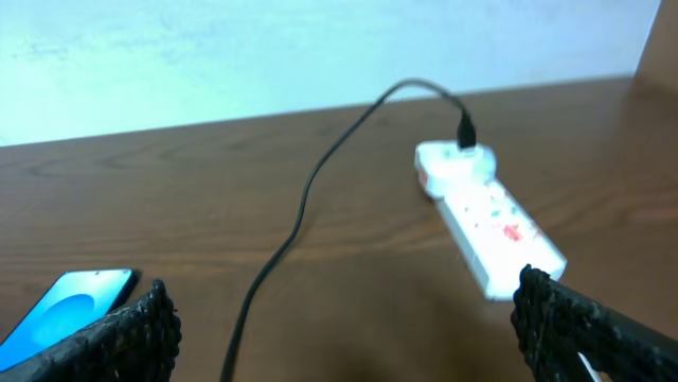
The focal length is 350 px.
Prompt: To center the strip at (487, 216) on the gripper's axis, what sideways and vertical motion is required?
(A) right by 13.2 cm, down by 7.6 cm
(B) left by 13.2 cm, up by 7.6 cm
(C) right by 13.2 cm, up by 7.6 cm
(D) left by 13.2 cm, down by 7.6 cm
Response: A

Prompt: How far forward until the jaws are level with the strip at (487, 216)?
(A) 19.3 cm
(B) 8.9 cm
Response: A

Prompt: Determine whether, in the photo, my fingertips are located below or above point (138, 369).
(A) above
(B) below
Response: A

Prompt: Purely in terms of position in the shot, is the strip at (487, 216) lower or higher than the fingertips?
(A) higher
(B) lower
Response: A

